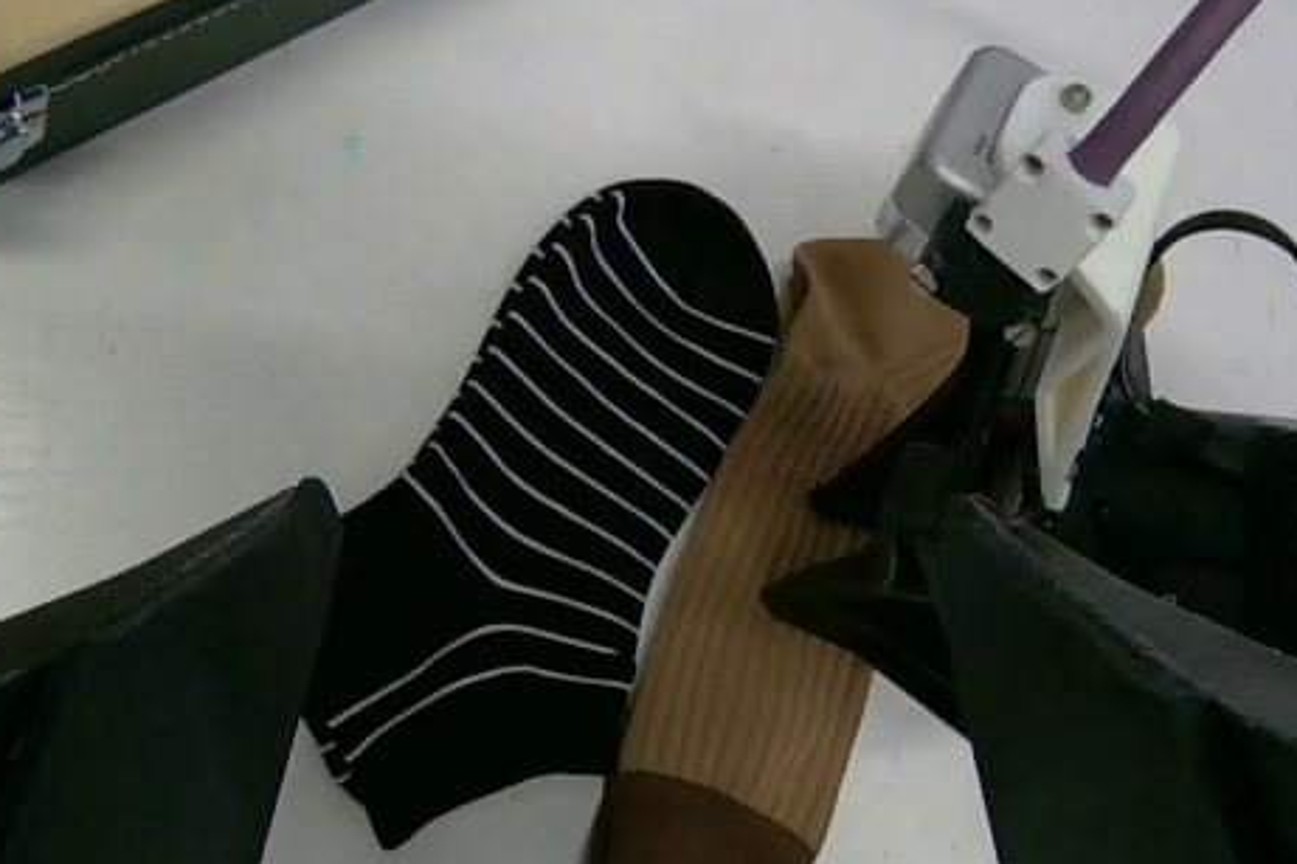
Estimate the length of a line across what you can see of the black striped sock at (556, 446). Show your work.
Actual size ≈ 19.4 cm
Edges: (403, 841), (658, 185)
Size in pixels = √((658 - 403)² + (841 - 185)²) = 704 px
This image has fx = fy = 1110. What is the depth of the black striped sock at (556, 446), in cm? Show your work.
Depth = focal length · actual size / size in pixels = 1110 · 19.4 / 704 = 30.6 cm
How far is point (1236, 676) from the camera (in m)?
0.086
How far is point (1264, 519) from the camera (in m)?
0.216
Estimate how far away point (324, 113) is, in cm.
29.1
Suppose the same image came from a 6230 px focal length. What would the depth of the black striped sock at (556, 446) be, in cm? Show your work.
Depth = focal length · actual size / size in pixels = 6230 · 19.4 / 704 = 171.7 cm
